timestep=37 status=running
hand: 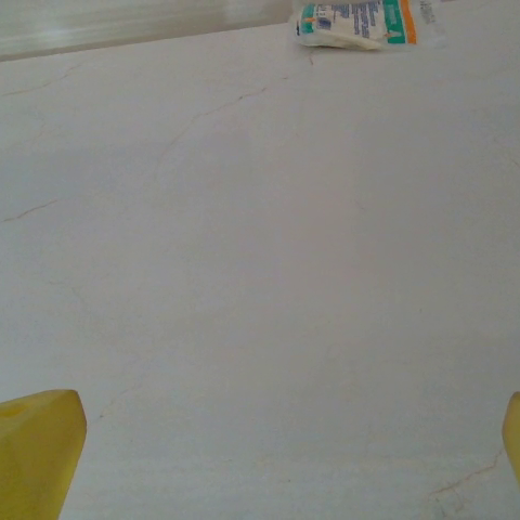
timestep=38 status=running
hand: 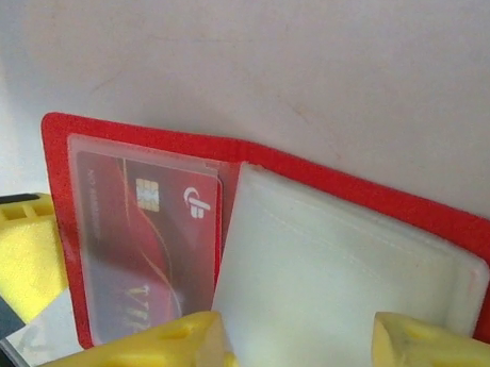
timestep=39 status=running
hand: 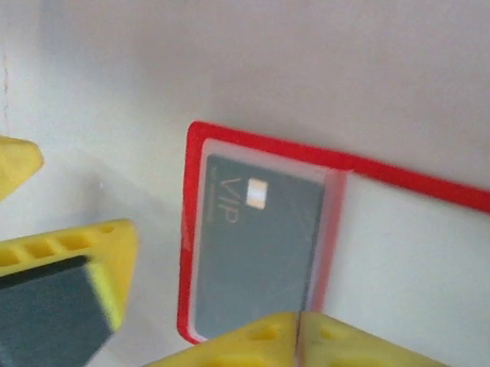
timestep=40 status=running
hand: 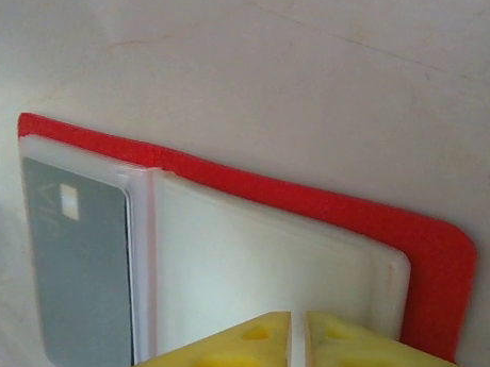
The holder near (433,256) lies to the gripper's right.
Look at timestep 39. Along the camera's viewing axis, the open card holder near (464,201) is 13 centimetres out.
